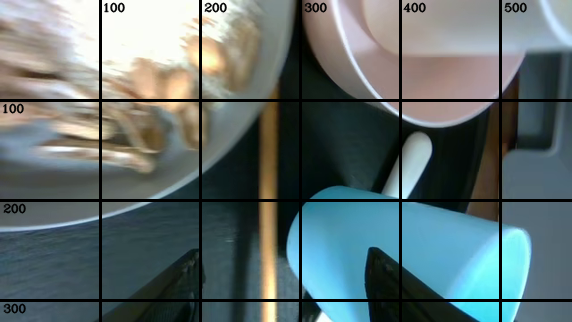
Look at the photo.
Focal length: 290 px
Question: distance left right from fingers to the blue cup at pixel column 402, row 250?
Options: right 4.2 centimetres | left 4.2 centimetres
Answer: right 4.2 centimetres

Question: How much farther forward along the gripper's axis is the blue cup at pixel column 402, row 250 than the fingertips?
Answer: 0.7 centimetres

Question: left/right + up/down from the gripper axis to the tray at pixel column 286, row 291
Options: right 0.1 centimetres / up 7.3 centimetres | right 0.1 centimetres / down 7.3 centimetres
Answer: right 0.1 centimetres / down 7.3 centimetres

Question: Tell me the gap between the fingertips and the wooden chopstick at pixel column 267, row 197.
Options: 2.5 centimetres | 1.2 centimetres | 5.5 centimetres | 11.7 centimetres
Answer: 5.5 centimetres

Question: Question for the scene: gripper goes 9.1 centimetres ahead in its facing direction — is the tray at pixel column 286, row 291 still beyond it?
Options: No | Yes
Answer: No

